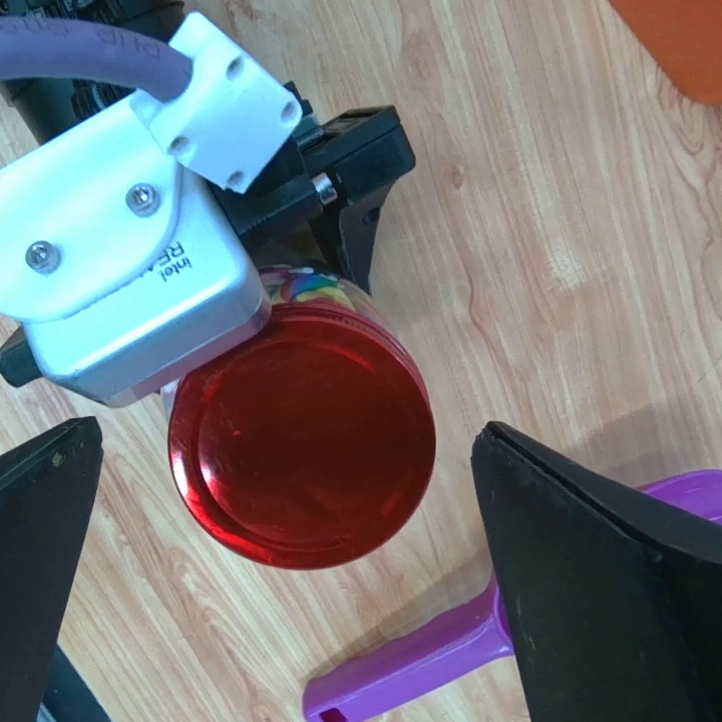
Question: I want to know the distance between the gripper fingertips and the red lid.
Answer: approx. 0.8 centimetres

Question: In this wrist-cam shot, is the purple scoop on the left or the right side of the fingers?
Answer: right

